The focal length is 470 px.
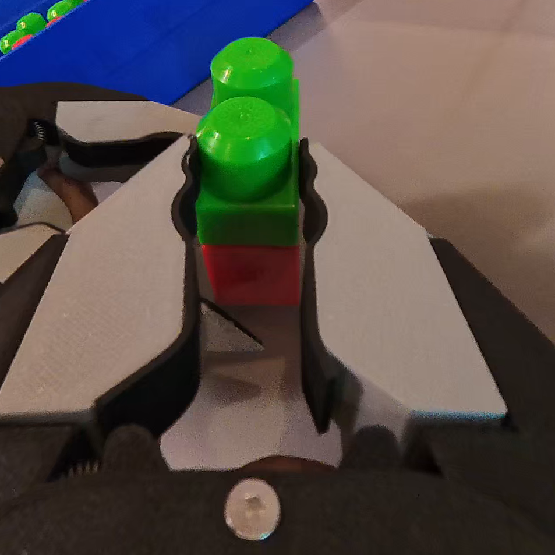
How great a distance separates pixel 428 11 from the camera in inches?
11.83

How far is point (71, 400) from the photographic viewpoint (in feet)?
0.220

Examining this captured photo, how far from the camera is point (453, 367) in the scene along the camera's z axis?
7.5 cm

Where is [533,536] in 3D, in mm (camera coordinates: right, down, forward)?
(26, 25, 56)

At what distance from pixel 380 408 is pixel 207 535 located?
0.029m

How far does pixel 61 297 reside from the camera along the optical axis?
0.080m

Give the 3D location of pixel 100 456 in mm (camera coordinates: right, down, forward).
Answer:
(-25, 24, 71)

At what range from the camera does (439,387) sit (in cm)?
7.2

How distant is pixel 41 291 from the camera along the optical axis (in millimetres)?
81

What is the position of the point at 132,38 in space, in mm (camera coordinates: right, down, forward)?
(-102, -170, 296)

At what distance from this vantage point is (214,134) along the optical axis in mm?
119

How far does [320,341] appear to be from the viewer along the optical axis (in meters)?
0.077

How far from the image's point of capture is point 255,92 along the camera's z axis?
137mm
